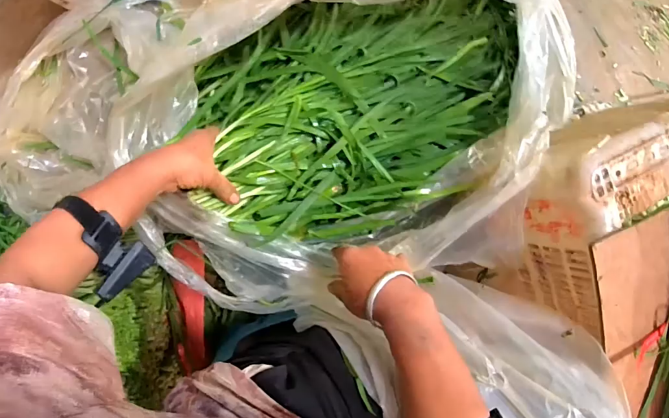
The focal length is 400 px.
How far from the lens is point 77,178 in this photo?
0.70 meters

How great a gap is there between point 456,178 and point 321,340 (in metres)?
0.28

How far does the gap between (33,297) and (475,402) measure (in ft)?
1.12

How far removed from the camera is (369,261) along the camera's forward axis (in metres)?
0.39

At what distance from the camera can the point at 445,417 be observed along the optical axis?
0.875 ft

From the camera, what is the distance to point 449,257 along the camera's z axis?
47.1 centimetres

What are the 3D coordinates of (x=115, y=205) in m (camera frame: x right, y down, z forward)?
(-0.197, -0.008, 0.322)

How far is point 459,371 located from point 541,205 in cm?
25.7

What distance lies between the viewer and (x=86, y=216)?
30.1 cm

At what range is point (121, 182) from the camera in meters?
0.33

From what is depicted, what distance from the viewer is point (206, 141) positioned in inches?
16.99

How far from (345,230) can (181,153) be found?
23.5 centimetres

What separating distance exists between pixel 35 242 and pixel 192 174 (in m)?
0.18

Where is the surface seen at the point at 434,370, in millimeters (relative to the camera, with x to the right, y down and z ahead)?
(84, 127, 295)

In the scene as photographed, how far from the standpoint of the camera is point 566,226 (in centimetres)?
41.6

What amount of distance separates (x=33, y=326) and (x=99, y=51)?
749 mm

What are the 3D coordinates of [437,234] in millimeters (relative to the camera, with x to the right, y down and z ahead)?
(123, 28, 464)

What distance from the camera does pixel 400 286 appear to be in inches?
14.10
